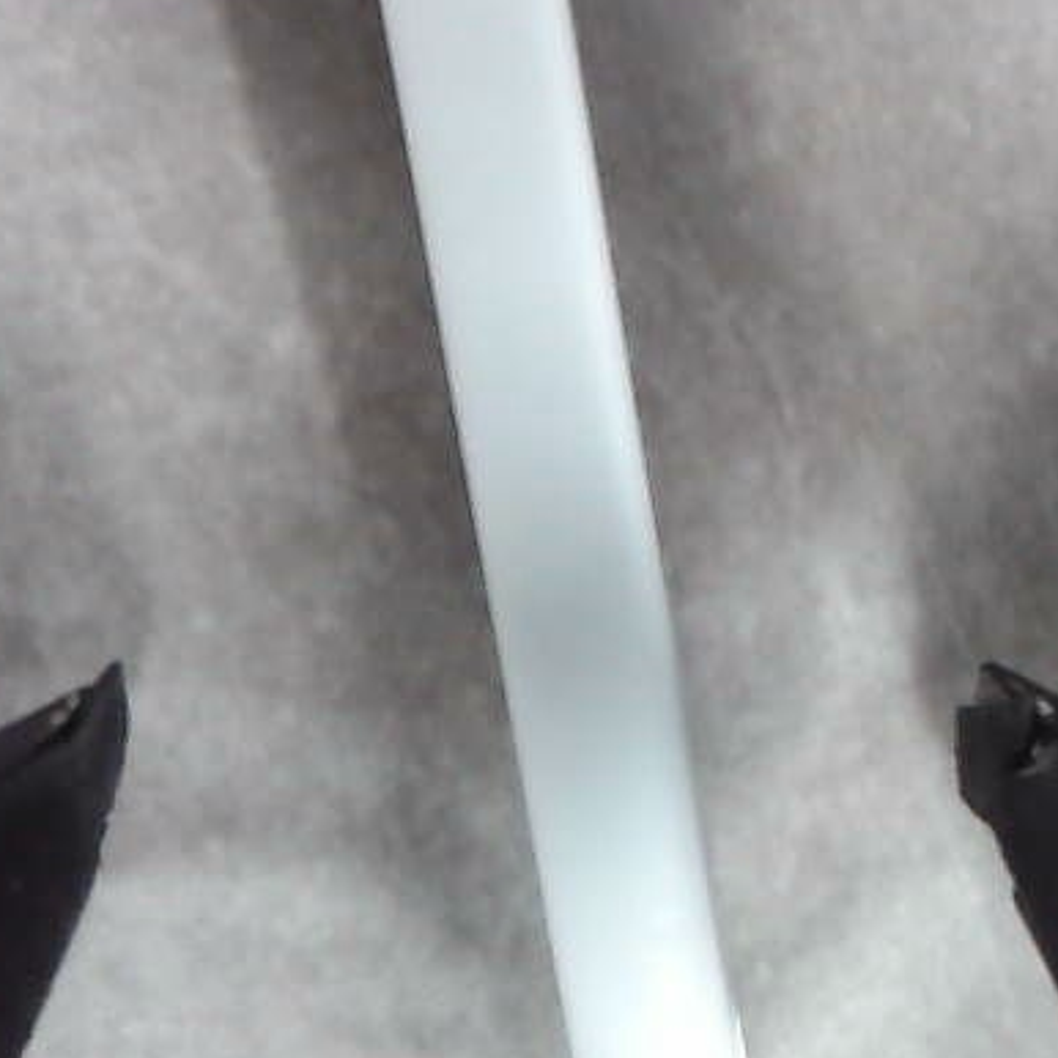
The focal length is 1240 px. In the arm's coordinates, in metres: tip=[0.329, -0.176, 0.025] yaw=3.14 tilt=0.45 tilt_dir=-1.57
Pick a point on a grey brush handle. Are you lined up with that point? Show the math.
Grey brush handle: at (546, 516)
Spot straight below the gripper: (552, 711)
Gap right in the picture ≈ 0.000 m
Gap up in the picture ≈ 0.020 m
Picture right, in the arm's axes = (cos(yaw), sin(yaw)) = (cos(3.14), sin(3.14)) = (-1.000, 0.002)
Picture up, in the arm's axes = (-sin(yaw), cos(yaw)) = (-0.002, -1.000)
Move = gap right · picture right + gap up · picture up = 0.000 · (-1.000, 0.002) + 0.020 · (-0.002, -1.000) = (0.000, -0.020) m
New position = tip + move = (0.329, -0.176) + (0.000, -0.020) = (0.329, -0.196) m
Length of the move = √(0.000² + (-0.020)²) = 0.02000 m
Lined up (within 0.02 m)? 0.02000 ≥ 0.02, so no
